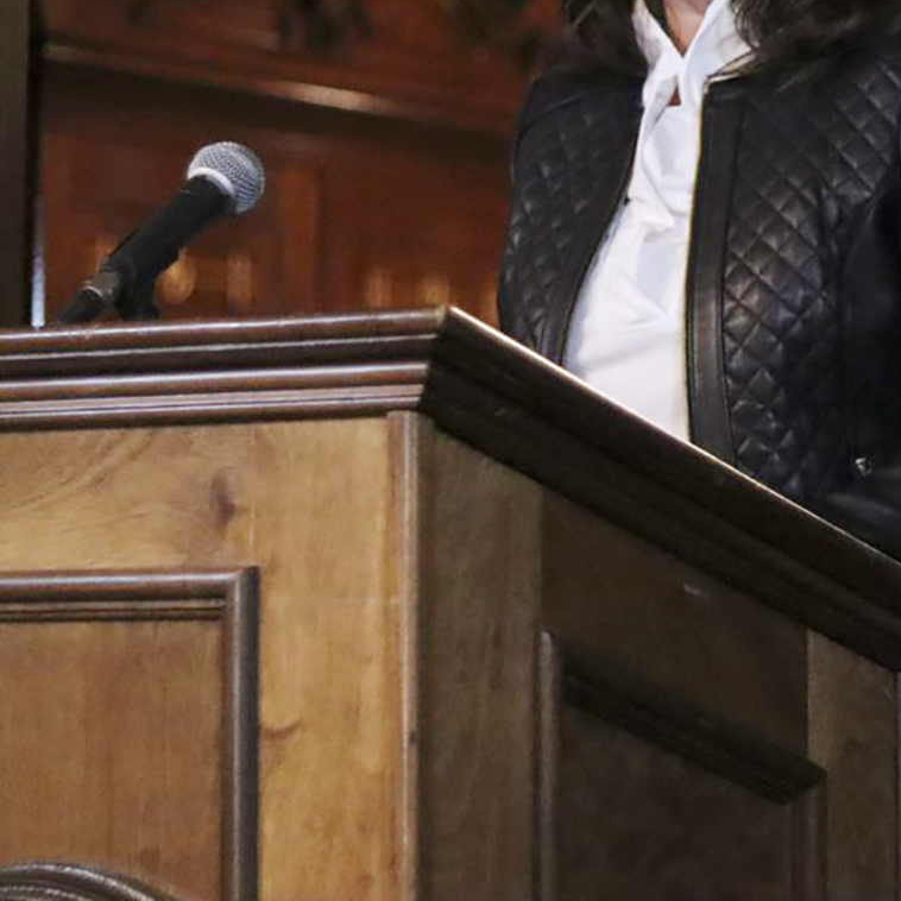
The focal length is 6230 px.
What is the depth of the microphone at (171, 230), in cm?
337.1
